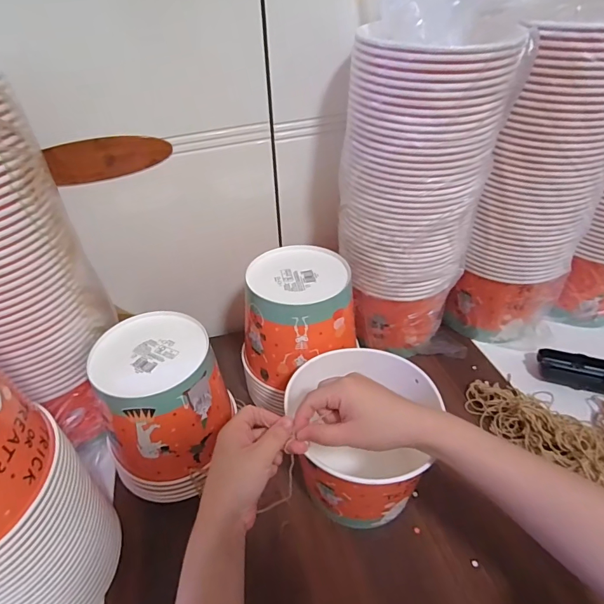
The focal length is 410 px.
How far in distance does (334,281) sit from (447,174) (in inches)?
6.74

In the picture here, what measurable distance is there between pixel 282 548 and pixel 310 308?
0.266 meters

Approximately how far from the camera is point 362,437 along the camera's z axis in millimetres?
353

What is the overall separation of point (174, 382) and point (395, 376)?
248mm

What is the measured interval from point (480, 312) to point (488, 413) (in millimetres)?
156

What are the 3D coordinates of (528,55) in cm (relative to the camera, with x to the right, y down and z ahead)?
(21.6, -23.6, 41.2)

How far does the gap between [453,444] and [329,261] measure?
0.276 metres

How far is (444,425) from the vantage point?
35.0 centimetres

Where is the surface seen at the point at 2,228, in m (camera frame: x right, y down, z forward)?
(-0.276, -0.068, 0.362)

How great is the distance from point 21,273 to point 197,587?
32.3 centimetres

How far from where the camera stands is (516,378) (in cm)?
65.2

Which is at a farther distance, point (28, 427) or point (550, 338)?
point (550, 338)

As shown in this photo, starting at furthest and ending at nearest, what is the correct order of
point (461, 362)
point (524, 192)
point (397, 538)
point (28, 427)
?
1. point (461, 362)
2. point (524, 192)
3. point (397, 538)
4. point (28, 427)

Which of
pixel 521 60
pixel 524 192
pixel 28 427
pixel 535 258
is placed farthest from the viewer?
pixel 535 258

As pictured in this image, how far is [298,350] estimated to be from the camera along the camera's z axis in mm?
499

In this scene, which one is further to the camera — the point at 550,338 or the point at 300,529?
the point at 550,338

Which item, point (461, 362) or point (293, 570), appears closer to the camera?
point (293, 570)

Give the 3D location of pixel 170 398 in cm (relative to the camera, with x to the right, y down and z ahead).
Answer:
(-13.3, 9.8, 40.9)

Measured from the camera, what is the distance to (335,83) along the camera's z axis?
534mm

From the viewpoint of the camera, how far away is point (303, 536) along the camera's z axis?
0.462 metres

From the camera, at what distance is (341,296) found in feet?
1.642

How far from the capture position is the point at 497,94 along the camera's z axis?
1.369ft

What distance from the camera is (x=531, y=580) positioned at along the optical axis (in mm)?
427
